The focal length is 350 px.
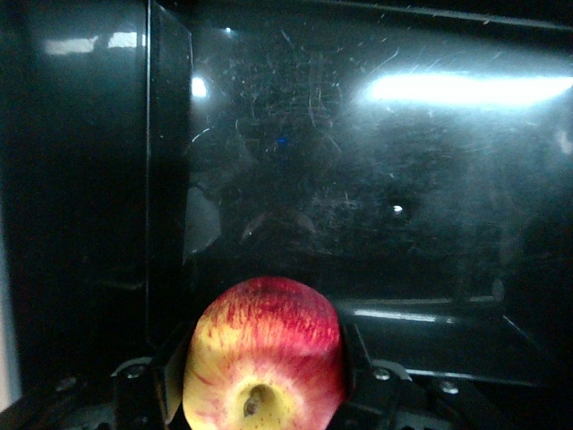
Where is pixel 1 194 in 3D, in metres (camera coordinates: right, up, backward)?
(-0.090, 0.008, -0.108)

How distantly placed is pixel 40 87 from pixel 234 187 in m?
0.104

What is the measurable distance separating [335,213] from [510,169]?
0.341 feet

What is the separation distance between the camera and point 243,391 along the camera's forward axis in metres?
0.125

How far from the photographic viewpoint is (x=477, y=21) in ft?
0.590

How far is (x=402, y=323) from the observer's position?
0.224 meters

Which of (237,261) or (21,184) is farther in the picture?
(237,261)

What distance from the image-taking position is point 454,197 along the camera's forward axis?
0.203 metres

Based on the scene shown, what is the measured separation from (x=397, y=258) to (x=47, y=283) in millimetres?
178

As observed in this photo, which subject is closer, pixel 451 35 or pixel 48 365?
pixel 48 365

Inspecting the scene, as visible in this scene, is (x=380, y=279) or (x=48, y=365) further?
(x=380, y=279)

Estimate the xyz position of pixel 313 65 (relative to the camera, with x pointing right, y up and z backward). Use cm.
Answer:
(1.3, 8.2, -18.6)

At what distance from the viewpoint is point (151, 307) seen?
0.223m

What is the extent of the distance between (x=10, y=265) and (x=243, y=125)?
12.5cm

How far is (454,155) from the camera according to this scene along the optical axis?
19.7 cm

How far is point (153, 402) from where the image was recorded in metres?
0.092

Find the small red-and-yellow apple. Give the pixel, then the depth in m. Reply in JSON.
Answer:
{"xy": [263, 356], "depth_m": 0.123}

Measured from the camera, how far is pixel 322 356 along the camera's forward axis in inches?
5.00
